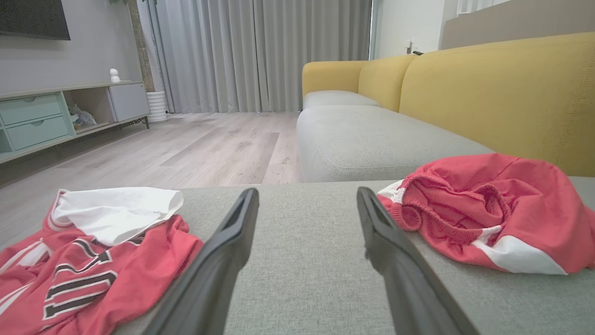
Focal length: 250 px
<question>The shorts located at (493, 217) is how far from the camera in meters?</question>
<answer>It's about 0.25m away.</answer>
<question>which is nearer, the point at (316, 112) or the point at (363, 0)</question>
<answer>Closer: the point at (316, 112)</answer>
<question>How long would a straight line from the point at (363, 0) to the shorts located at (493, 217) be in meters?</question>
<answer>Roughly 3.81m.</answer>
